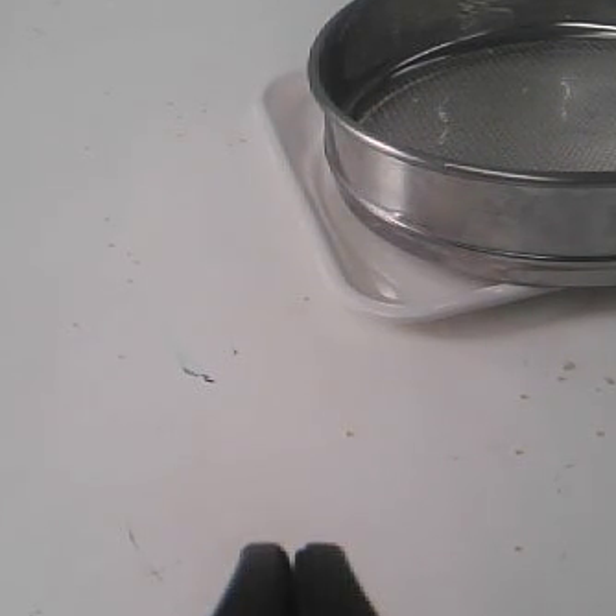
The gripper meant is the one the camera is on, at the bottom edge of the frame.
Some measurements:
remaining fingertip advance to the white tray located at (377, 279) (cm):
24
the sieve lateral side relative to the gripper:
right
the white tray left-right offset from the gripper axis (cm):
right 4
